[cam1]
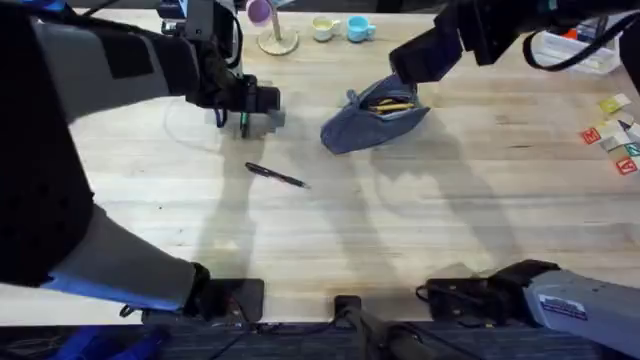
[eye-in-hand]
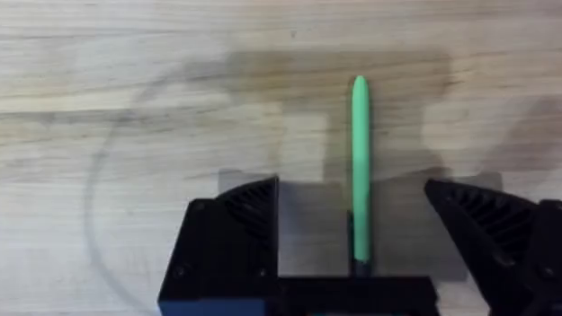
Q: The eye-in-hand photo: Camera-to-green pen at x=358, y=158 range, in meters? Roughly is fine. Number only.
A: 0.20
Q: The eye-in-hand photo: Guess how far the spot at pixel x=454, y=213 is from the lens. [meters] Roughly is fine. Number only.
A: 0.18
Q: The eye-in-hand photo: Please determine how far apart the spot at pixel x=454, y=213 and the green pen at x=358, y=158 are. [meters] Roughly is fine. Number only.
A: 0.06
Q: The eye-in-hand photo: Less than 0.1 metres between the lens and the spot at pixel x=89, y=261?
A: no
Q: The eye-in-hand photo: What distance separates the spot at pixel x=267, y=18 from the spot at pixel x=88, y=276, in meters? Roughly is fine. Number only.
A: 0.21
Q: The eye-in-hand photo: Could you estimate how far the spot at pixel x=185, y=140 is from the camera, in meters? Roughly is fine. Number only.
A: 0.21
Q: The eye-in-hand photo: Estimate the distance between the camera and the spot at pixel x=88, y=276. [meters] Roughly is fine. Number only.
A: 0.22
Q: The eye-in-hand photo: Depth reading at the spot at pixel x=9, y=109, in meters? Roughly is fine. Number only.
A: 0.21
